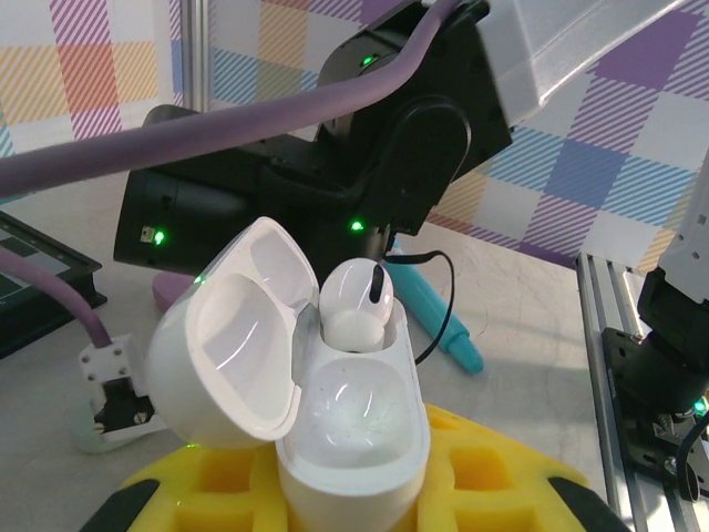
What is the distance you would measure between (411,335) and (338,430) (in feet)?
1.313

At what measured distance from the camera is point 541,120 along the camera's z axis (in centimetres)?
64.0

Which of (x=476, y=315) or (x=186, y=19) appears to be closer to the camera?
(x=476, y=315)

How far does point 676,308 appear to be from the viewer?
0.361m

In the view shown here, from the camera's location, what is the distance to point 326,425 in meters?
0.062

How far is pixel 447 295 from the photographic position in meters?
0.530

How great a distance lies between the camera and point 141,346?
38.1cm

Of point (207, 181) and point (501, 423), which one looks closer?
point (207, 181)

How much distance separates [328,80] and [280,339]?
163 mm

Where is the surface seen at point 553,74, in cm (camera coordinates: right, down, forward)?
(8.3, -7.8, 17.5)

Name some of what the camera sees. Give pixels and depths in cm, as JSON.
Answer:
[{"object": "charging case", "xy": [352, 426], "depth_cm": 6.2}]

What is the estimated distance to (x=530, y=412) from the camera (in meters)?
0.393

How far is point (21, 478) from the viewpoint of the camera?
0.273 m

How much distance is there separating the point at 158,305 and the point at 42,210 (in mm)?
255

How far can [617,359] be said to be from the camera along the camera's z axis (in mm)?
464

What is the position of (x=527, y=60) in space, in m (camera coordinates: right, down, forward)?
(0.069, -0.080, 0.166)

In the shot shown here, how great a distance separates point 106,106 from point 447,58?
0.675 m

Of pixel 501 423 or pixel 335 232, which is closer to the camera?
pixel 335 232
